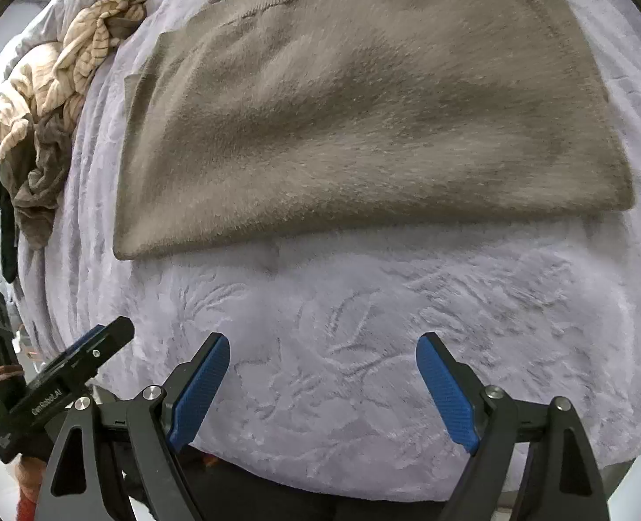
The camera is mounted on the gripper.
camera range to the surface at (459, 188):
5 inches
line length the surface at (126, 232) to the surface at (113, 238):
1 inch
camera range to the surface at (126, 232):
8 inches
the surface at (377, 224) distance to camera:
6 inches
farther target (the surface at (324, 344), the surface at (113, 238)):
the surface at (113, 238)
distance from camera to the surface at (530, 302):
4 inches
